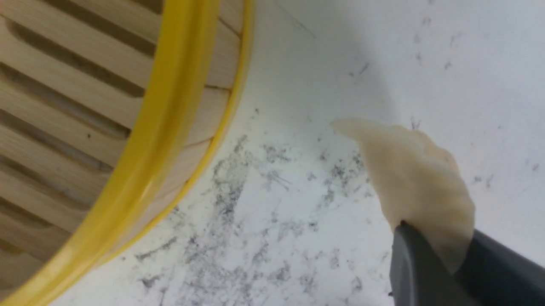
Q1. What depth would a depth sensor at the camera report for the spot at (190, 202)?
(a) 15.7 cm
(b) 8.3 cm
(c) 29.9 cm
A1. a

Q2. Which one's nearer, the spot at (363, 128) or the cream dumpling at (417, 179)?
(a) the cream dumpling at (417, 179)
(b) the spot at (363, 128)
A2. a

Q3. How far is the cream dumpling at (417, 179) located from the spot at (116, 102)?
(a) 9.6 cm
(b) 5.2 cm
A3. a

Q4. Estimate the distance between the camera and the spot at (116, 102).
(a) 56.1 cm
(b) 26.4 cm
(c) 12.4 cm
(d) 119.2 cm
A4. c

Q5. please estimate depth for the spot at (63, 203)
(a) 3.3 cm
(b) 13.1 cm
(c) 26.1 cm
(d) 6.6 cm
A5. b

